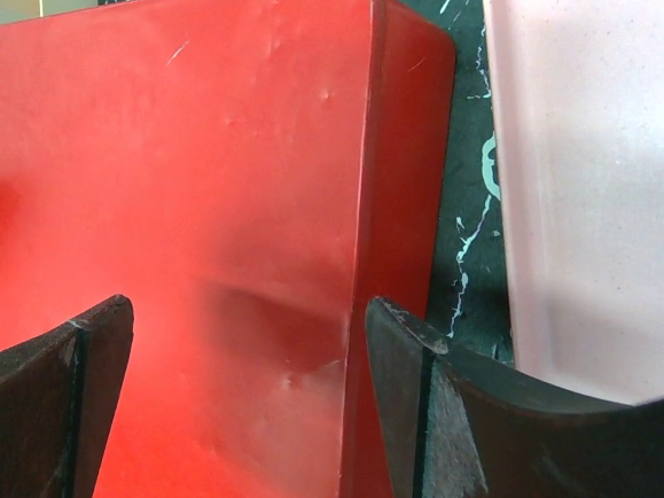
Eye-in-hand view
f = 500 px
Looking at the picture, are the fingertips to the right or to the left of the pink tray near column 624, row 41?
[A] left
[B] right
[A]
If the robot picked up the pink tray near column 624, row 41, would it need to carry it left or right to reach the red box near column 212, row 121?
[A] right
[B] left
[B]
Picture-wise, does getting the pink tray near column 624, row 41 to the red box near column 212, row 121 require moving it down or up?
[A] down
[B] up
[A]
